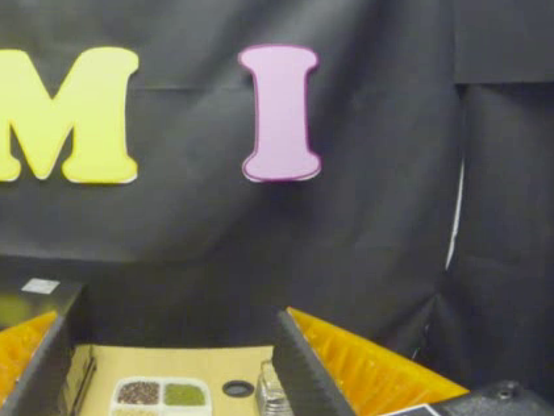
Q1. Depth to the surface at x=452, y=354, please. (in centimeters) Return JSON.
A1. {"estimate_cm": 87}

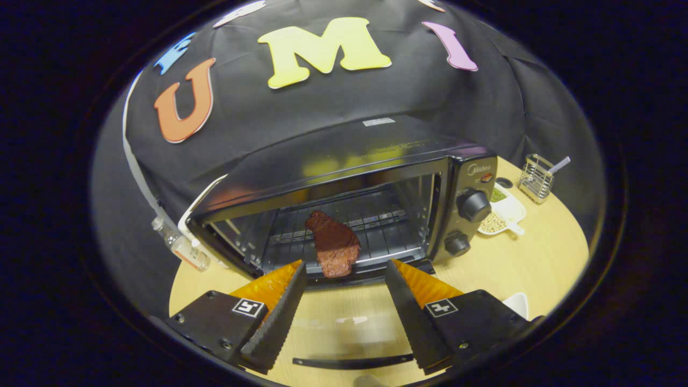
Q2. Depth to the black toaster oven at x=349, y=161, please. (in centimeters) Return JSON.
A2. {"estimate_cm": 14}

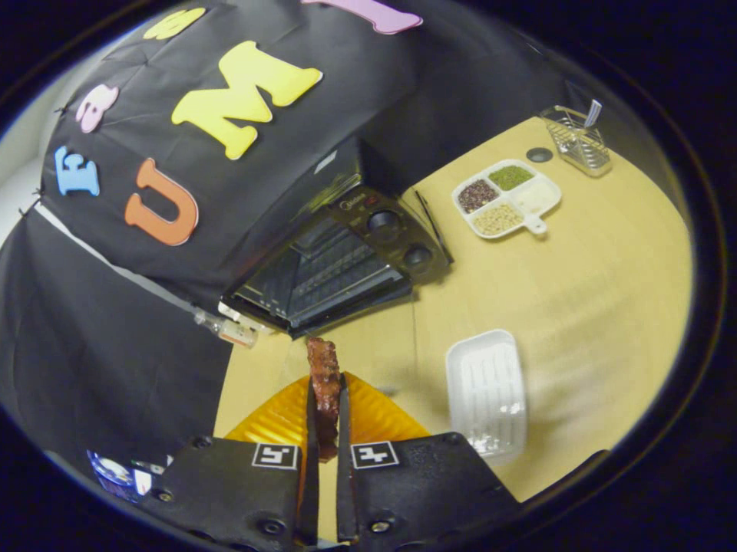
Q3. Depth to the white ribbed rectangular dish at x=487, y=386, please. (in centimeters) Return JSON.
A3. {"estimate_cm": 21}

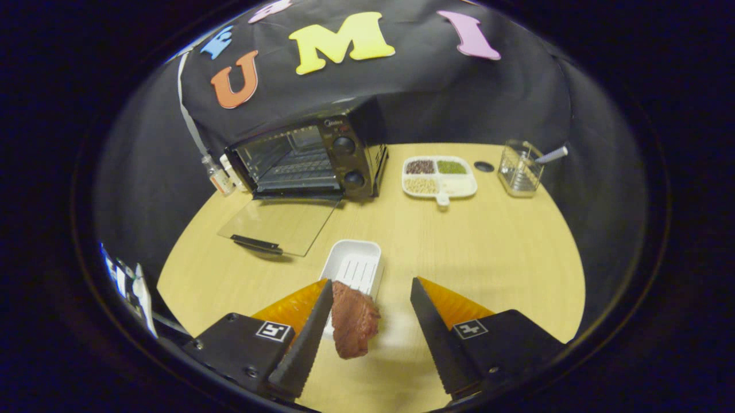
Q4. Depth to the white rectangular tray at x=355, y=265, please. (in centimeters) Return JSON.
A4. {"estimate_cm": 25}

